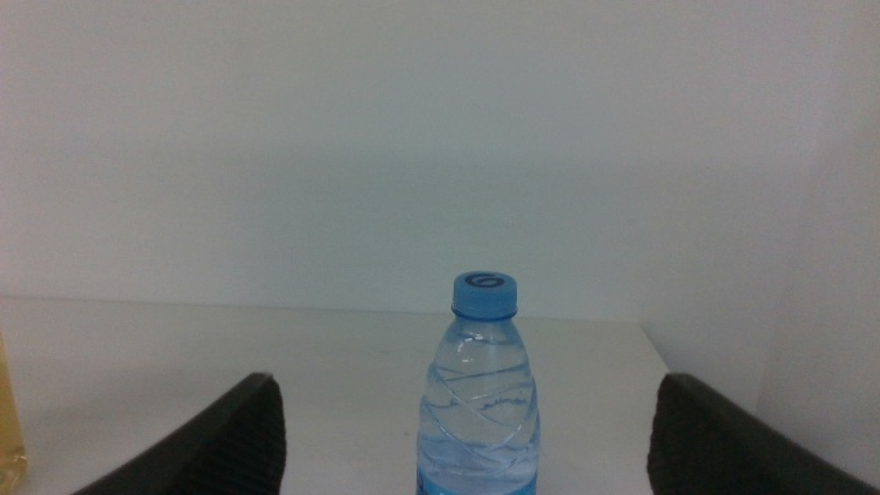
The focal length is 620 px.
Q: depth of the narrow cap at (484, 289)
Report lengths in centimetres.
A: 30 centimetres
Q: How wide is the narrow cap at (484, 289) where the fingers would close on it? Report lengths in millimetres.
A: 30 millimetres
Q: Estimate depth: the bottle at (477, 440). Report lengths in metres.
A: 0.30 metres
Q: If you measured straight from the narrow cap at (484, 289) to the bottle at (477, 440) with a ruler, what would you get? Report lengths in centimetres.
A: 7 centimetres
